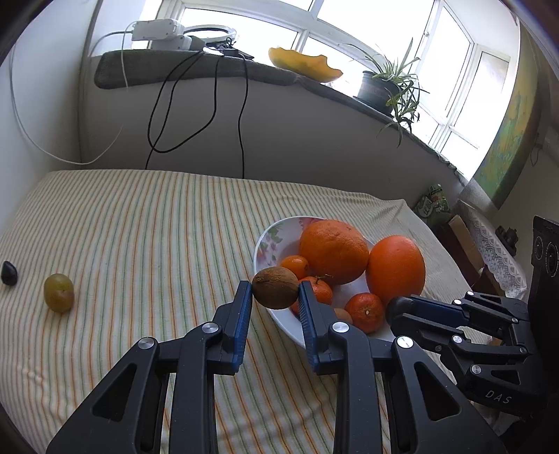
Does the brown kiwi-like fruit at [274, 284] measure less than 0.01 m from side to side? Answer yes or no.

no

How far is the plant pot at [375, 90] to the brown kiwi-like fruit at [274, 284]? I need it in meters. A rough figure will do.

around 0.62 m

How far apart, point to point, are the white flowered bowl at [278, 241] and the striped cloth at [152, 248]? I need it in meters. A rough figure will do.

around 0.13 m

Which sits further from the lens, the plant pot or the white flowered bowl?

the plant pot

